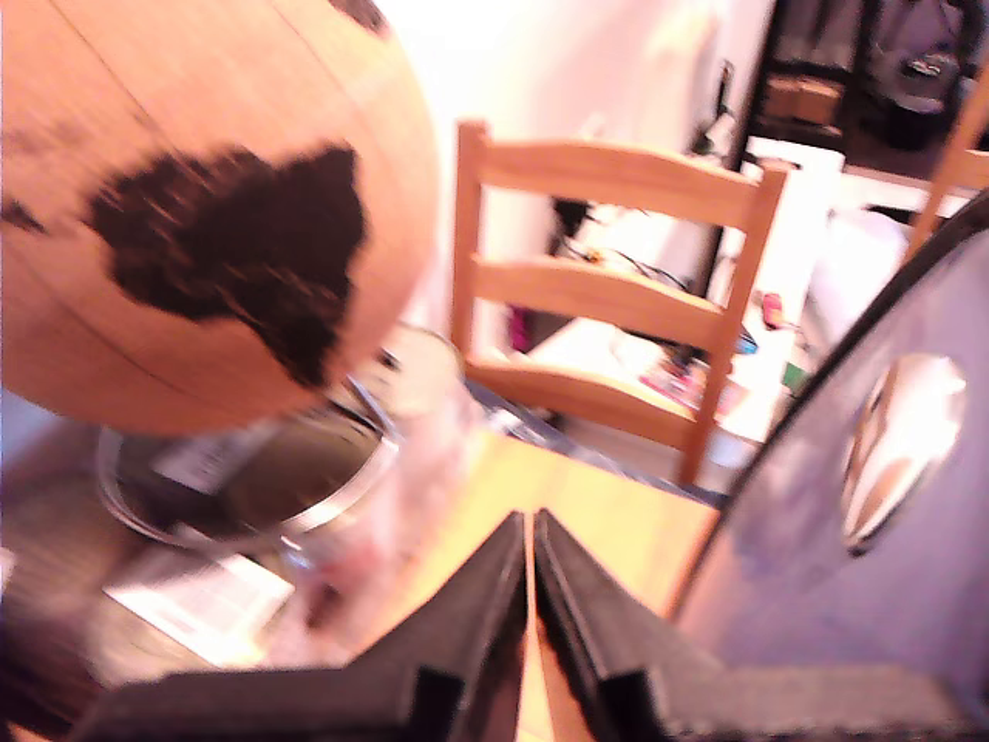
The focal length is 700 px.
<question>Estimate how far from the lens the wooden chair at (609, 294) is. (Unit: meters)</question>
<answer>Roughly 0.740 meters from the viewpoint.</answer>
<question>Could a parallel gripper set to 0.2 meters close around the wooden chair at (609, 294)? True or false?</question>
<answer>false</answer>
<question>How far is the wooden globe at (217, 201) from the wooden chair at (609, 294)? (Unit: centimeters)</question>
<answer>Just about 54.3 centimeters.</answer>
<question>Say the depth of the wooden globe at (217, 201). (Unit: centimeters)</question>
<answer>It's about 24.0 centimeters away.</answer>
